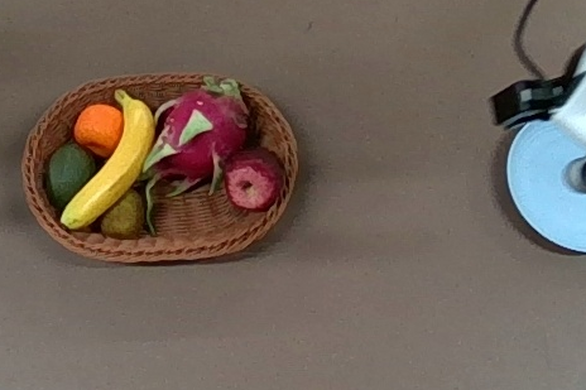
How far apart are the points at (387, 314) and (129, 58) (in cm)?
49.4
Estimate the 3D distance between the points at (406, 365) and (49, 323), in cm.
44.8
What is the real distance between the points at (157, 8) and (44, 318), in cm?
46.3
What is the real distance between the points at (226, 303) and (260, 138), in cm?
21.9
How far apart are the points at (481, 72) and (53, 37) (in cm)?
60.8
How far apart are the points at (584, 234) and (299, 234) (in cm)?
36.6
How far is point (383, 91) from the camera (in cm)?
116.1
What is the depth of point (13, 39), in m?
1.199
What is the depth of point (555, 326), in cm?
104.4
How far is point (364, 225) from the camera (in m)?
1.098
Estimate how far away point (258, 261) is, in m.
1.078
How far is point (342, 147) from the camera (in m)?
1.131
